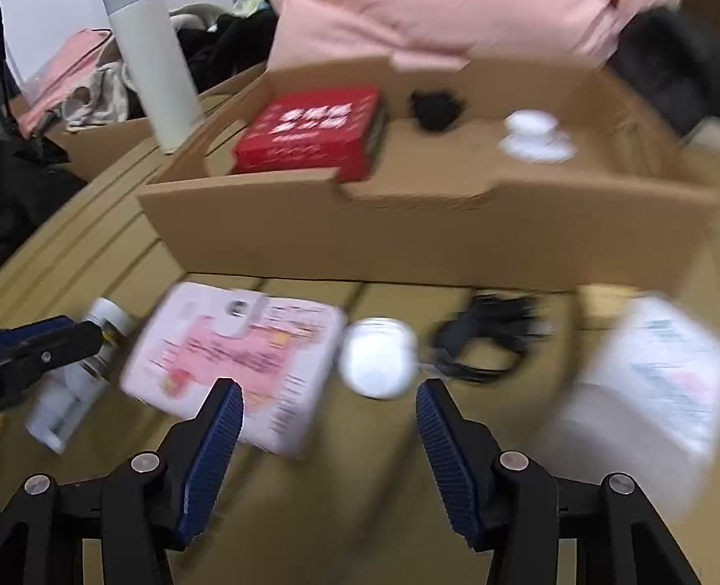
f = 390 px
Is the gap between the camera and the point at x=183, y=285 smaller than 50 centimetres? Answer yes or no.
Yes
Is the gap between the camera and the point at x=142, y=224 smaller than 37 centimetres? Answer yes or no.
Yes
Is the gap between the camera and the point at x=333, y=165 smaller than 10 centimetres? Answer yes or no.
No
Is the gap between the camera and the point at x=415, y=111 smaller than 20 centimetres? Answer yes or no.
No
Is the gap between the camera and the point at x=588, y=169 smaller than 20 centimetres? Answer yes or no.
No
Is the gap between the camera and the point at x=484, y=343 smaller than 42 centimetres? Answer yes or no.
Yes
